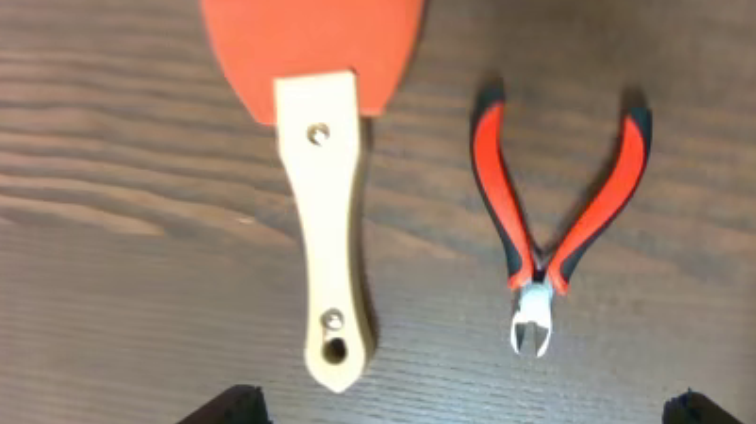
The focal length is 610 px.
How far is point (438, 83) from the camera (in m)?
0.27
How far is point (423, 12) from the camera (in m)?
0.27
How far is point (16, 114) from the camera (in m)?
0.28
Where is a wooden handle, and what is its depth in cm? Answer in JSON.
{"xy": [317, 98], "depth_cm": 25.1}
